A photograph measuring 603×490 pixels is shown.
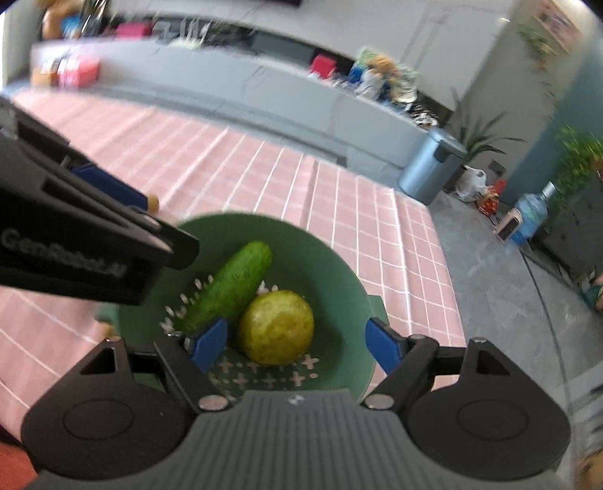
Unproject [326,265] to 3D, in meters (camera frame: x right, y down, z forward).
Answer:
(0.024, 0.009, 0.258)

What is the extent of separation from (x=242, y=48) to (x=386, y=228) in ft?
5.577

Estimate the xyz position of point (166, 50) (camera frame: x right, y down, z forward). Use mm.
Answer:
(-807, -1245, 1235)

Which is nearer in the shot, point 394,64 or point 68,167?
point 68,167

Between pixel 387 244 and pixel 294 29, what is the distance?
1.643 meters

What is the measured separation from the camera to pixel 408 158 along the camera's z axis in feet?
5.256

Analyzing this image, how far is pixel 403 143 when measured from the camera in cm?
153.6

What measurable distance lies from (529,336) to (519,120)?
150.9cm

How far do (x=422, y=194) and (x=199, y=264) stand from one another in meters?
1.432

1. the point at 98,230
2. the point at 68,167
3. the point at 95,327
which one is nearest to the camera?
the point at 98,230

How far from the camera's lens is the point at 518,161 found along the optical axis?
164.5 centimetres

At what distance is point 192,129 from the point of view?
0.458 meters

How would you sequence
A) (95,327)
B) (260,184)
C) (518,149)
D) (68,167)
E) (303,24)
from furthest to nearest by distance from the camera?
1. (518,149)
2. (303,24)
3. (260,184)
4. (95,327)
5. (68,167)

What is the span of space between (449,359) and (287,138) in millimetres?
1498

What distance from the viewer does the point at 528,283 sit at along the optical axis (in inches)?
56.19

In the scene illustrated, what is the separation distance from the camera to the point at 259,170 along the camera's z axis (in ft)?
1.430

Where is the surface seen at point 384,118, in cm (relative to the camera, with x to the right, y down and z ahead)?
(48.8, -78.8, 144.9)

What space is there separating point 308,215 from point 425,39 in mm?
1679

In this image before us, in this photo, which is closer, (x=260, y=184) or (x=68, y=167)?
(x=68, y=167)

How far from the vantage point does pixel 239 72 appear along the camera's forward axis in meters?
1.352

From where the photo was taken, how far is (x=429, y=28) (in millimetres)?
1155

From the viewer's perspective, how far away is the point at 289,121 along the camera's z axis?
1.553 meters

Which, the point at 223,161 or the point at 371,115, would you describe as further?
the point at 371,115
